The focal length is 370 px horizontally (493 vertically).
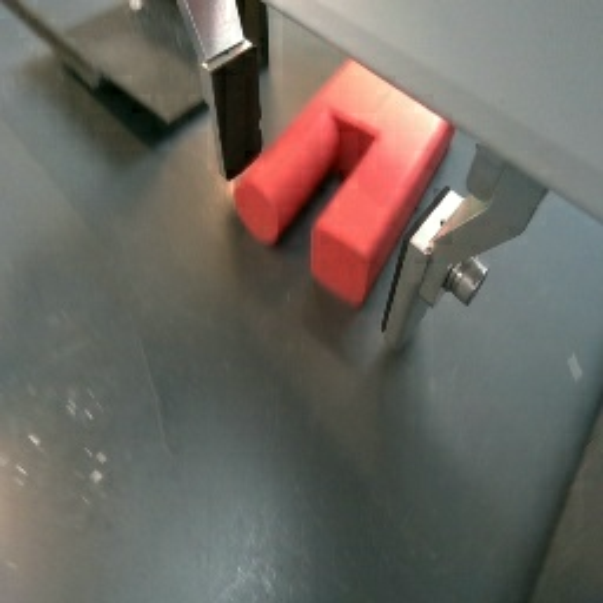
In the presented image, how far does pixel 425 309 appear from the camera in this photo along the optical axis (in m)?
0.13

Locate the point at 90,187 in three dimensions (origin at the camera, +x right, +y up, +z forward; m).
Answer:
(-0.100, 0.042, 0.180)

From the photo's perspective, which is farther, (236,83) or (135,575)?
(236,83)

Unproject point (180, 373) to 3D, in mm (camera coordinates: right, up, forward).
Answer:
(-41, -19, 132)

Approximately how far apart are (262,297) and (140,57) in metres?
0.16

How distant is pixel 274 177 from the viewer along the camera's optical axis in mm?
146

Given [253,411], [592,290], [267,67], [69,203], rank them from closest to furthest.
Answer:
[253,411], [592,290], [69,203], [267,67]

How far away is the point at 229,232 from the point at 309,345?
0.06 m

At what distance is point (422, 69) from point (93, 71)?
148mm

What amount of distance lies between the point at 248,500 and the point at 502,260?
12.6cm

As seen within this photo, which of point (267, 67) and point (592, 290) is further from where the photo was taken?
point (267, 67)

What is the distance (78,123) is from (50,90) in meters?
0.04

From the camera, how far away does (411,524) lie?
108mm

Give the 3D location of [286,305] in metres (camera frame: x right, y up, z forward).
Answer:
(-0.003, -0.001, 0.146)

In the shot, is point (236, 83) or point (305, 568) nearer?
point (305, 568)

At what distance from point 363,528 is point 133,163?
0.546 feet

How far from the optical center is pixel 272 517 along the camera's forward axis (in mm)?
110

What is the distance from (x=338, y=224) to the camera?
0.13m

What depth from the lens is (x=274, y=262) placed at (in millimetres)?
156

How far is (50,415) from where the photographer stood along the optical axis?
125 mm

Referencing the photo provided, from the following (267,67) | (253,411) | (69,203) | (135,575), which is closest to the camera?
(135,575)

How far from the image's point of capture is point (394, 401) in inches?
4.97

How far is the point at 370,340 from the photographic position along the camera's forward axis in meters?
0.14
